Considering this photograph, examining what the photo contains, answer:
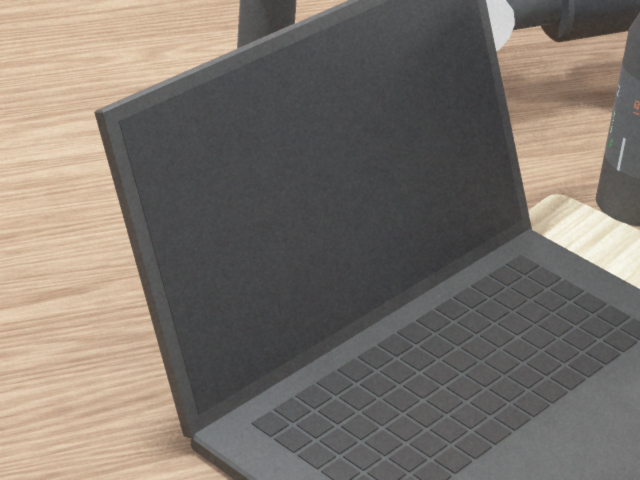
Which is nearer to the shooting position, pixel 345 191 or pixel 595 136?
pixel 345 191

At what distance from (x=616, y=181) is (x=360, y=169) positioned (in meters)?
0.239

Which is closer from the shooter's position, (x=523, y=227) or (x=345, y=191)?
(x=345, y=191)

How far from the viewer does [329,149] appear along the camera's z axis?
1127mm

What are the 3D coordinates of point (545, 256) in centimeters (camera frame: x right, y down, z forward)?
(15.5, 1.1, 124.5)

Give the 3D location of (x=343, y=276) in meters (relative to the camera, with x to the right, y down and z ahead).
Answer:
(0.015, 0.023, 1.144)

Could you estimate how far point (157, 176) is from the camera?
40.62 inches

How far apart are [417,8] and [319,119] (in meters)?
0.113

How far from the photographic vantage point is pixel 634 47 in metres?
1.242

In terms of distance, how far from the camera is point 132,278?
3.964ft

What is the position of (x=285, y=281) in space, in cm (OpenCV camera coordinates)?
(-2.1, 2.5, 110.8)

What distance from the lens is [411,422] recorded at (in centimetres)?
108.8

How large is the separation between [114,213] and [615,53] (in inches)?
19.15

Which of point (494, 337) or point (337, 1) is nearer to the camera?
point (494, 337)

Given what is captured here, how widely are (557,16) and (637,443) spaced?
16.30 inches

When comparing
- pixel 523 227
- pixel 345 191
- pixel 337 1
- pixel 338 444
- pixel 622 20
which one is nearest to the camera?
pixel 338 444

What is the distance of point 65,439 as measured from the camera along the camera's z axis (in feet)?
3.517

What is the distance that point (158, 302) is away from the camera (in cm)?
104.0

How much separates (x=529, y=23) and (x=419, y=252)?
270 mm

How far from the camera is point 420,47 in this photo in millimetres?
1178

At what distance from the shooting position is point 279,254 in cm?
110.3

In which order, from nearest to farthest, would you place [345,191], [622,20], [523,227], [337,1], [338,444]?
[338,444] < [345,191] < [523,227] < [622,20] < [337,1]

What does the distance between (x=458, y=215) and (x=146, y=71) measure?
13.35 inches
